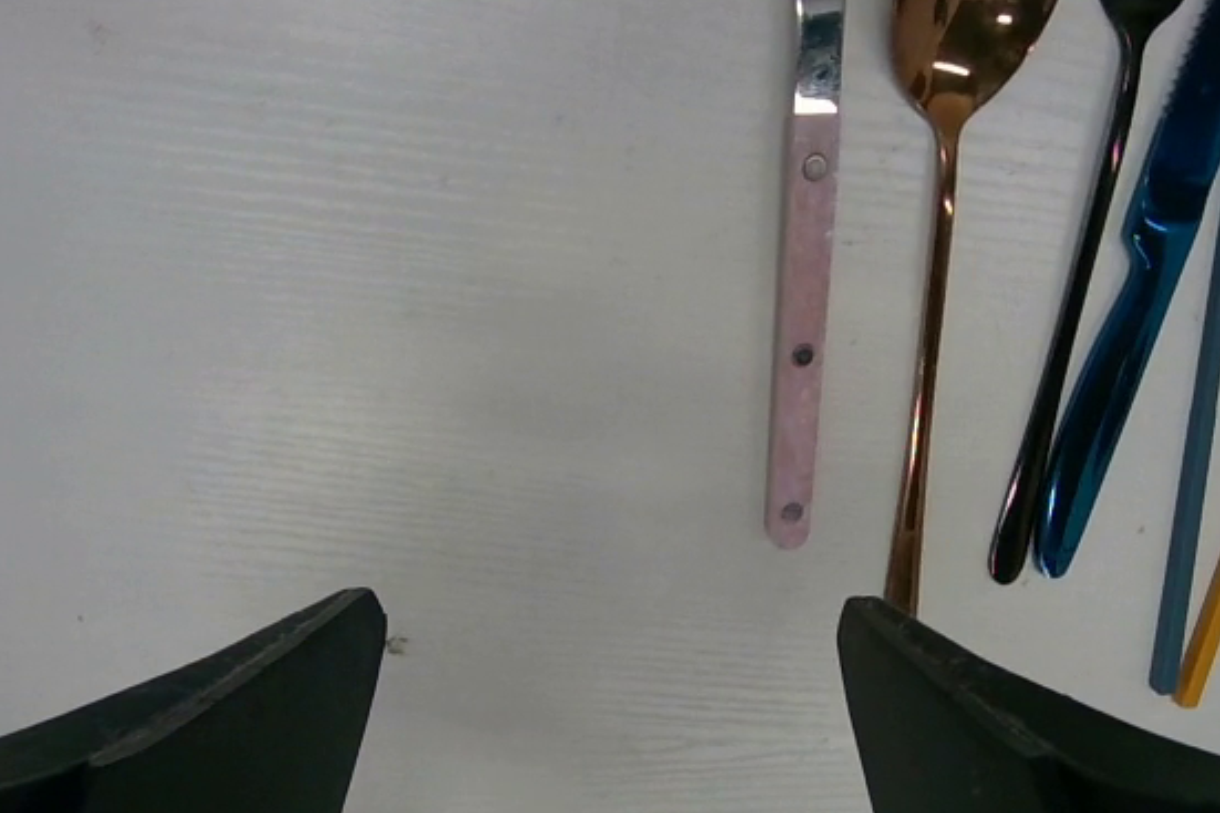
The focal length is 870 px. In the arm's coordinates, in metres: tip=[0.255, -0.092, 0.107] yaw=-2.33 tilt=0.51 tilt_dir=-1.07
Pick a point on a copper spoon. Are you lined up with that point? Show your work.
Copper spoon: at (970, 45)
Going straight down, the gripper lands at: (567, 444)
Error right in the image ≈ 0.090 m
Error up in the image ≈ 0.095 m
Image right, in the arm's axes = (cos(yaw), sin(yaw)) = (cos(-2.33), sin(-2.33)) = (-0.688, -0.725)
Image up, in the arm's axes = (-sin(yaw), cos(yaw)) = (0.725, -0.688)
Move = error right × image right + error up × image up = 0.090 × (-0.688, -0.725) + 0.095 × (0.725, -0.688) = (0.007, -0.131) m
Goal = tip + move = (0.255, -0.092) + (0.007, -0.131) = (0.262, -0.223) m
Distance to move = √(0.007² + (-0.131)²) = 0.131 m
Lined up (within 0.02 m)? 0.131 ≥ 0.02, so no
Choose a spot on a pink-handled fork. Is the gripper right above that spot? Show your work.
Pink-handled fork: at (800, 300)
Going straight down, the gripper lands at: (567, 444)
Error right in the image ≈ 0.058 m
Error up in the image ≈ 0.039 m
Image right, in the arm's axes = (cos(yaw), sin(yaw)) = (cos(-2.33), sin(-2.33)) = (-0.688, -0.725)
Image up, in the arm's axes = (-sin(yaw), cos(yaw)) = (0.725, -0.688)
Move = error right × image right + error up × image up = 0.058 × (-0.688, -0.725) + 0.039 × (0.725, -0.688) = (-0.012, -0.069) m
Goal = tip + move = (0.255, -0.092) + (-0.012, -0.069) = (0.243, -0.161) m
Distance to move = √((-0.012)² + (-0.069)²) = 0.070 m
Lined up (within 0.02 m)? 0.070 ≥ 0.02, so no
